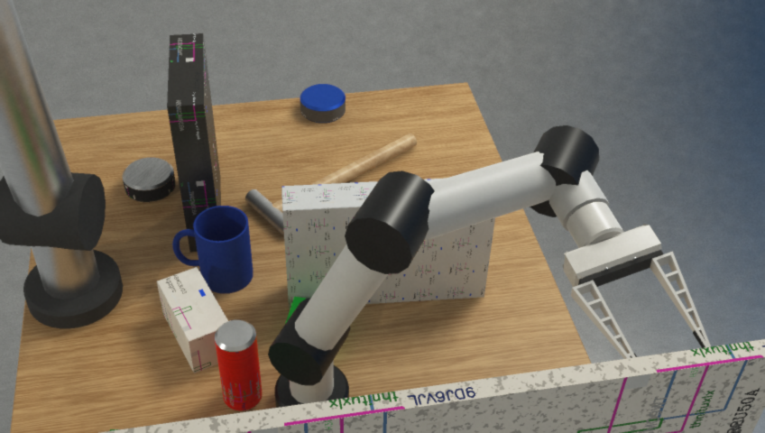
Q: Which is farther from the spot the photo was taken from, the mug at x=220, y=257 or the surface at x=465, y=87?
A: The surface at x=465, y=87.
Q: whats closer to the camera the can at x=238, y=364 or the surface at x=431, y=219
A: The surface at x=431, y=219.
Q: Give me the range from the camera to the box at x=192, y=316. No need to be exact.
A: 1.3 meters.
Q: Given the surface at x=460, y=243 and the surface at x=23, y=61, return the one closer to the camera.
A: The surface at x=23, y=61.
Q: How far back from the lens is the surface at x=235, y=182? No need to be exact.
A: 1.6 meters.
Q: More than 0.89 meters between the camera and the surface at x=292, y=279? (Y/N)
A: Y.
